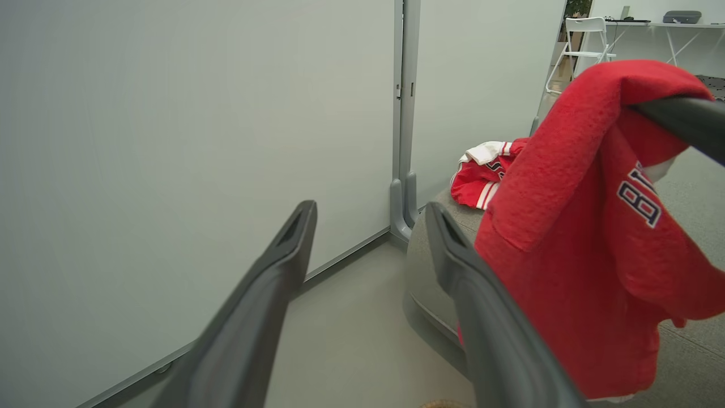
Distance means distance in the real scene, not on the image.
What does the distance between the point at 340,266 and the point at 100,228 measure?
0.58 metres

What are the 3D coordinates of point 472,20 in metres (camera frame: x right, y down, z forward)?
(0.314, -0.504, 0.782)

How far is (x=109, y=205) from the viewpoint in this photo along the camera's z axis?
0.39 meters

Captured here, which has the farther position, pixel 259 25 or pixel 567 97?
pixel 259 25

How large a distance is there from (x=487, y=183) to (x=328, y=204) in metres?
0.36

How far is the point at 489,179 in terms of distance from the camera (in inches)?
19.94

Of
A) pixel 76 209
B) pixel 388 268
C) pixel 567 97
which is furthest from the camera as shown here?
pixel 388 268

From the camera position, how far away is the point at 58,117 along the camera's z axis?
31.9 cm

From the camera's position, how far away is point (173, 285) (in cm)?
49.4

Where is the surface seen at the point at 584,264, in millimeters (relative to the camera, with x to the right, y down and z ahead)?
(146, 47, 178)

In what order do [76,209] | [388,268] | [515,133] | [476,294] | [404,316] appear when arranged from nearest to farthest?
[476,294] < [76,209] < [404,316] < [388,268] < [515,133]

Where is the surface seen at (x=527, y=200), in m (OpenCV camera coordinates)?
(0.093, 0.003, 0.156)

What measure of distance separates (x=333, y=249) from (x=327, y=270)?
0.11 meters

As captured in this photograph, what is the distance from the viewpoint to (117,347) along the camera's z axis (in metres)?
0.46

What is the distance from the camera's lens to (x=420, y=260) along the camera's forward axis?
542mm

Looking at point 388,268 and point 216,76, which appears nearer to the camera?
point 216,76

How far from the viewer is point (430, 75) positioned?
0.76 metres

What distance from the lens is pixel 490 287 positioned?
0.224 ft

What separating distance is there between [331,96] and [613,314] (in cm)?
54.6

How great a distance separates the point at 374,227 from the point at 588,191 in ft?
2.26

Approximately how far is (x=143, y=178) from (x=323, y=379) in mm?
504

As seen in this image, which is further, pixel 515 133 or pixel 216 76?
pixel 515 133

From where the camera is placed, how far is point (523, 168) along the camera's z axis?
160 mm
